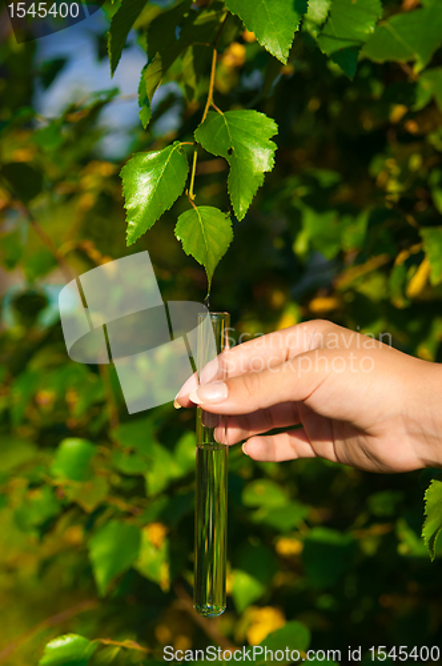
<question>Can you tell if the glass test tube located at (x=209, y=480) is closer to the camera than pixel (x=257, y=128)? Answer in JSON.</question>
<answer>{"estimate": false}</answer>
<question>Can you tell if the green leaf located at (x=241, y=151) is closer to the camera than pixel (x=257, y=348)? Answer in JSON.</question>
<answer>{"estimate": true}</answer>
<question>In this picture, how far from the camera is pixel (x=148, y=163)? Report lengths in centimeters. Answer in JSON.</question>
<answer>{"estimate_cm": 35.9}</answer>
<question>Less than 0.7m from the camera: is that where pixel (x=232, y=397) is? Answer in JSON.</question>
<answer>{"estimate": true}</answer>
